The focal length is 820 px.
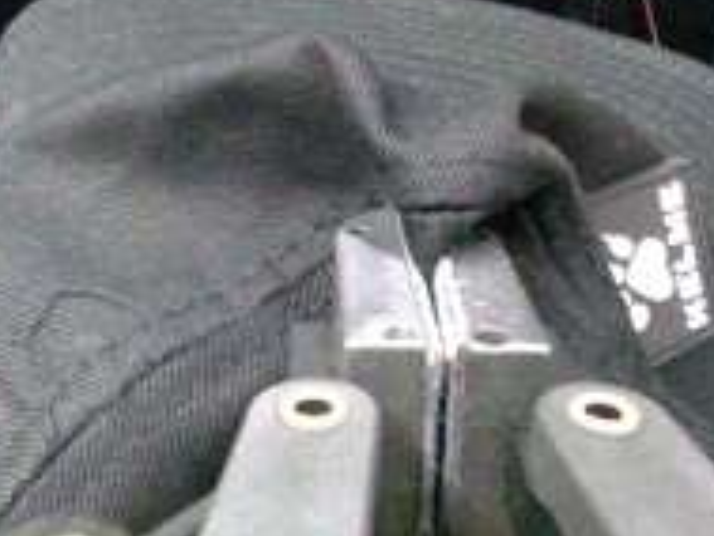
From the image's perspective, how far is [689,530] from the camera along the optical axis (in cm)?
6.0

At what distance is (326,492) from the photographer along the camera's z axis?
63mm

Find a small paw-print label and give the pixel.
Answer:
[659, 258]

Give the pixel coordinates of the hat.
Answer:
[171, 198]

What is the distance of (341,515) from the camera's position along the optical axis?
0.061m

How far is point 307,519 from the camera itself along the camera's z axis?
60 mm

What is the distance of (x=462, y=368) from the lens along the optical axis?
82 millimetres

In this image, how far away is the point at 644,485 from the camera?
0.064 m

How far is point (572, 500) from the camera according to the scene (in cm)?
6.7
